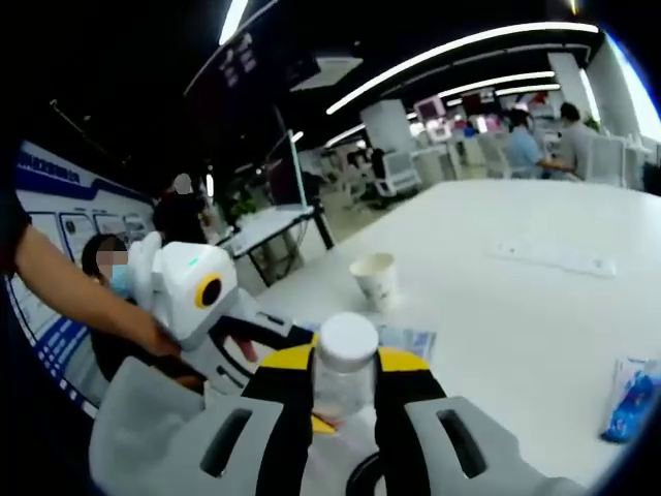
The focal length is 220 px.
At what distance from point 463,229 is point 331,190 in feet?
17.04

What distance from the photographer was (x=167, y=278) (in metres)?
0.11

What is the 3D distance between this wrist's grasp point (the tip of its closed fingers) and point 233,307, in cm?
11.7

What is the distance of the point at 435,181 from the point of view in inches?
127.09

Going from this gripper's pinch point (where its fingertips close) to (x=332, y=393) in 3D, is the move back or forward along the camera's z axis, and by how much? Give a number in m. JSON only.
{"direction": "back", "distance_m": 0.023}

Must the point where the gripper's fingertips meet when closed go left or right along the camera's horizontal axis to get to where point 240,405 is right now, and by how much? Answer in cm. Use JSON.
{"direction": "left", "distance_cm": 4.3}

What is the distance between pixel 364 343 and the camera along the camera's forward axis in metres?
0.10

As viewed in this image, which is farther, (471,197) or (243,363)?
(471,197)

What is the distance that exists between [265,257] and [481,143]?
2.48 meters

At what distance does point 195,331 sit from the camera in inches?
4.88

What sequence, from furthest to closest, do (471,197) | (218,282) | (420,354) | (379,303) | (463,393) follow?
(471,197) > (379,303) > (420,354) > (463,393) > (218,282)

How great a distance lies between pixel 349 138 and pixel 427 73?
2.79 meters

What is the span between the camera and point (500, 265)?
12.55 inches

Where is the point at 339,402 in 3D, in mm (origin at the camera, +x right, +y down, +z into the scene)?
(-1, 90, 108)

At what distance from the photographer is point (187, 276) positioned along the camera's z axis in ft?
0.37

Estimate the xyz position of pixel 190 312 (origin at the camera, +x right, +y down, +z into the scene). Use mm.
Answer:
(-99, 41, 116)

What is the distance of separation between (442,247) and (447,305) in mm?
191

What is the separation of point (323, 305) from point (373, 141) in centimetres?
574.4

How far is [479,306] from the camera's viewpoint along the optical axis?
0.883 feet

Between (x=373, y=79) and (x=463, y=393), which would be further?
(x=373, y=79)

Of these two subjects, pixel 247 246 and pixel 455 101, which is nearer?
pixel 247 246

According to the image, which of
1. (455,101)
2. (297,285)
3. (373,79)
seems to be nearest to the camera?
(297,285)

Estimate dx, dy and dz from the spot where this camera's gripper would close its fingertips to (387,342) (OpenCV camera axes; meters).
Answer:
(0.054, 0.071, 0.152)

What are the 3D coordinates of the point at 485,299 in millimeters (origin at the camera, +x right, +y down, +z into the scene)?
(221, 72, 274)

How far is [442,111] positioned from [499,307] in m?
3.29

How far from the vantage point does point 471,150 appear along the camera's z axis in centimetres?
388.7

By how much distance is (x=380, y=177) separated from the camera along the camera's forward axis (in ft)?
9.91
